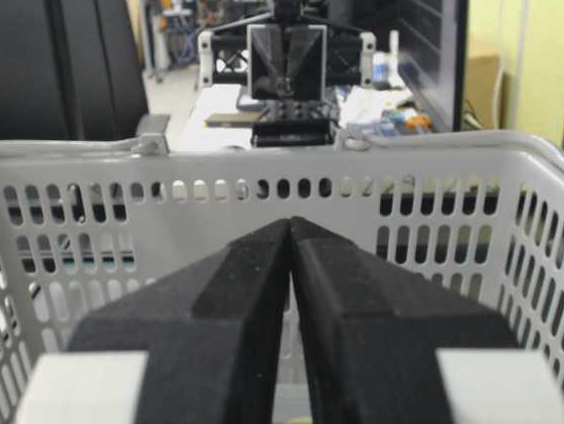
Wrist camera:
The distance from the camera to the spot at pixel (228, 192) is 40 centimeters.
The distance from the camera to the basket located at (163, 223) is 41 centimeters.
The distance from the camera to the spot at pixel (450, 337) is 8 centimeters.
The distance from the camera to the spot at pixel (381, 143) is 40 centimeters.
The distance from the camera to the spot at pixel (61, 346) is 8 centimeters.
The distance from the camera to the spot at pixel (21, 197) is 40 centimeters.
